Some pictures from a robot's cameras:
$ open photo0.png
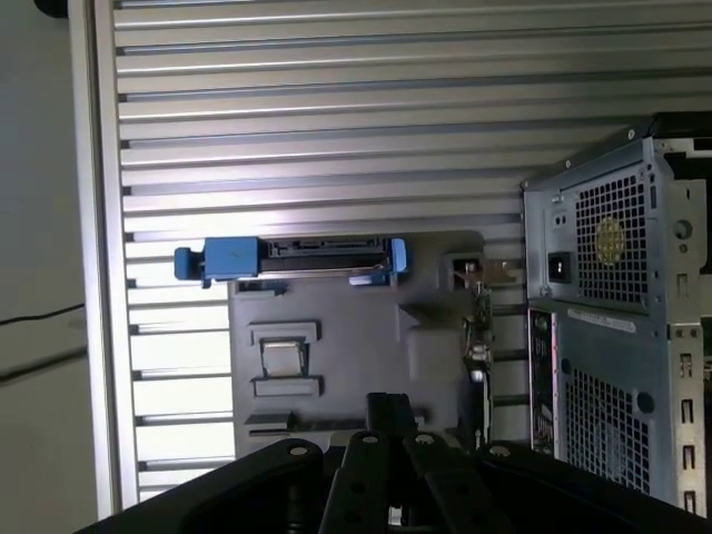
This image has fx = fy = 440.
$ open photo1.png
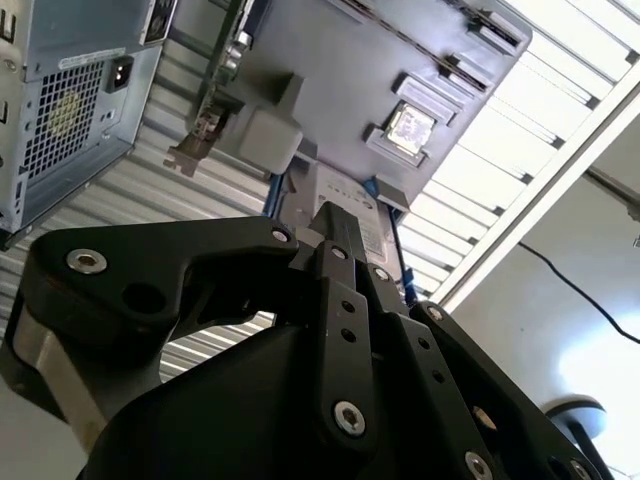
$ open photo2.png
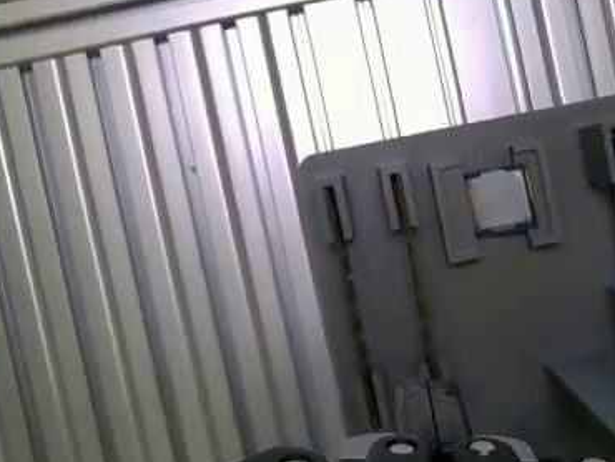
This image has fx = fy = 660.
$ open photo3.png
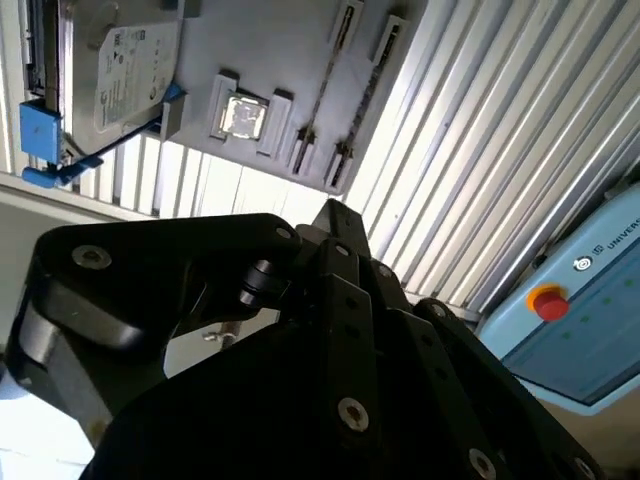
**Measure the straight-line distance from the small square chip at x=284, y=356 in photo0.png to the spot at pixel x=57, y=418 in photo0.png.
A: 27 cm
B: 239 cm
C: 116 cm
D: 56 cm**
C

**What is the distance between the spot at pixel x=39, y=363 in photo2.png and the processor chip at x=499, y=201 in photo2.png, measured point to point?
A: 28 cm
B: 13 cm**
A

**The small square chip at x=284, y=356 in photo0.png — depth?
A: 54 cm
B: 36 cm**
B

